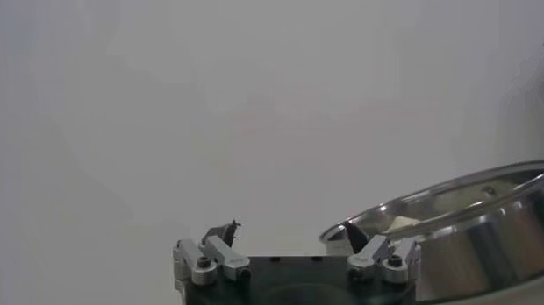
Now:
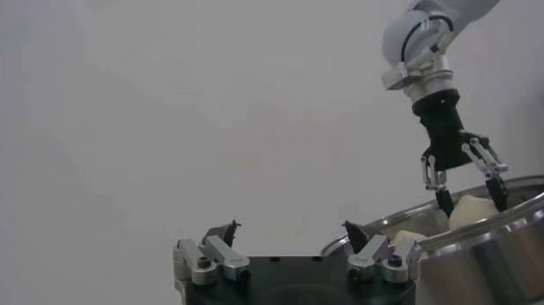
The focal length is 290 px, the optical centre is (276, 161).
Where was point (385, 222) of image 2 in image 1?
[383, 208]
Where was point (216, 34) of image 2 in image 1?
[214, 21]
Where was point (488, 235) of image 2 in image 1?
[483, 217]
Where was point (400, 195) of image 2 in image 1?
[398, 183]
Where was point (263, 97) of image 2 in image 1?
[262, 85]
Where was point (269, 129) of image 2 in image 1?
[269, 117]
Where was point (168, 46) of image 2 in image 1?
[167, 33]
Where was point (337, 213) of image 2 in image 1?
[336, 200]
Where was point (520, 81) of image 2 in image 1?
[520, 69]
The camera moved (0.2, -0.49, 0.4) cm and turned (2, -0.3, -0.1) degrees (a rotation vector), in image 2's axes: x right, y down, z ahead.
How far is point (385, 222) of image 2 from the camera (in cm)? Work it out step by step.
In image 1: (383, 208)
Lens distortion: small
Corrected for the turn = (383, 208) rotated by (-2, 0.3, 0.1) degrees = (385, 219)
Parallax in y = 219 - 222 = -3 px, too small to triangulate
Estimated depth ≈ 51.2 cm
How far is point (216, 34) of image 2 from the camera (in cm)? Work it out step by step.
In image 1: (214, 21)
Lens distortion: small
Corrected for the turn = (214, 21) rotated by (-2, 0.3, 0.1) degrees = (217, 33)
Parallax in x = 217 - 216 = 1 px, too small to triangulate
Estimated depth ≈ 71.4 cm
